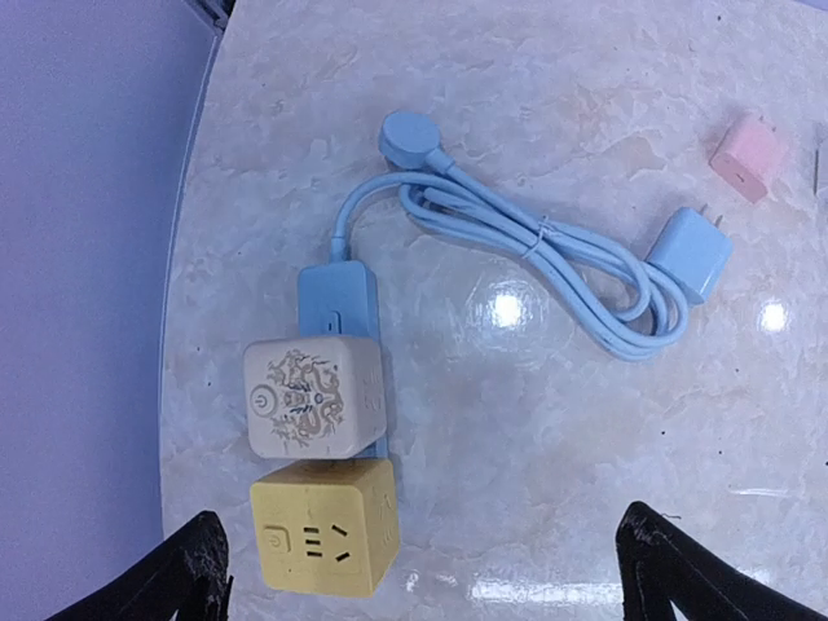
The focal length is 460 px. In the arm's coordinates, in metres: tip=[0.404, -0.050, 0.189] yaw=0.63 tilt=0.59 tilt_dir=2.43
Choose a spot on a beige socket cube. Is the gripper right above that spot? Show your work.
Beige socket cube: at (315, 388)
Where the gripper would land: (463, 428)
Offset right in the picture ~ -0.061 m
Offset up in the picture ~ 0.030 m
Picture right, in the arm's axes = (cos(yaw), sin(yaw)) = (cos(0.63), sin(0.63)) = (0.808, 0.589)
Picture up, in the arm's axes = (-sin(yaw), cos(yaw)) = (-0.589, 0.808)
Move = offset right * picture right + offset up * picture up = -0.061 * (0.808, 0.589) + 0.030 * (-0.589, 0.808) = (-0.067, -0.012) m
Target = tip + move = (0.404, -0.050) + (-0.067, -0.012) = (0.337, -0.062) m
Distance to move = sqrt((-0.067)**2 + (-0.012)**2) = 0.068 m
Lined up (within 0.02 m)? 0.068 >= 0.02, so no
